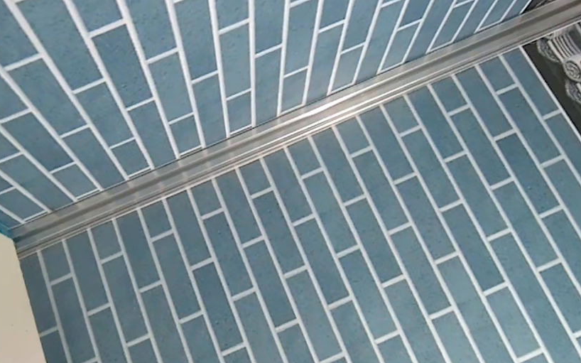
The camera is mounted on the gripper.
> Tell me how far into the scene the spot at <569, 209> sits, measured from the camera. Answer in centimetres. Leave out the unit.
74.3
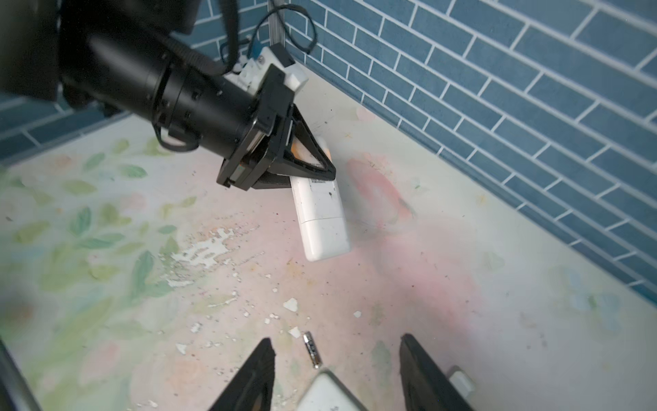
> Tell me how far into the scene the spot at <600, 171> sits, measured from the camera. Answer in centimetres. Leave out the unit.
41.1
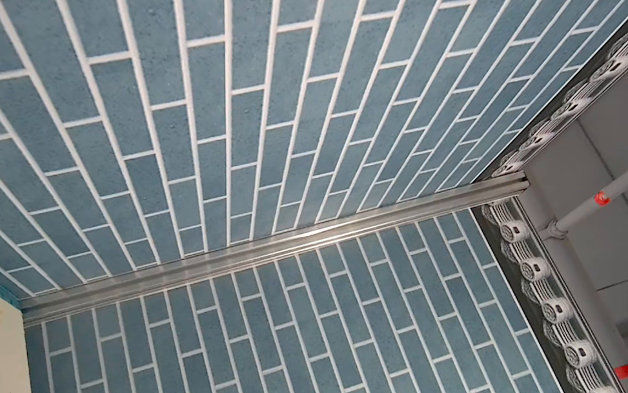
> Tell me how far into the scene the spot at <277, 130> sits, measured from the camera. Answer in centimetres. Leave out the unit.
53.2
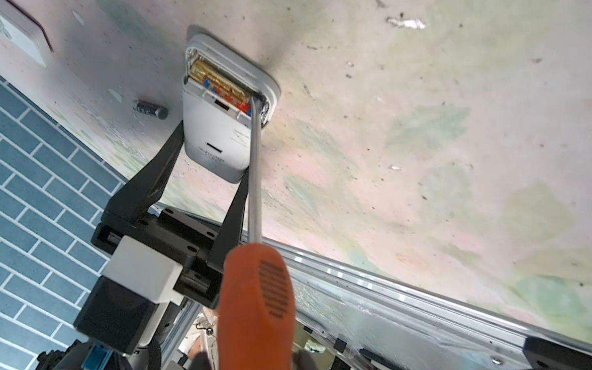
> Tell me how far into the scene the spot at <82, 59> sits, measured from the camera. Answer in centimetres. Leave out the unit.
28.4
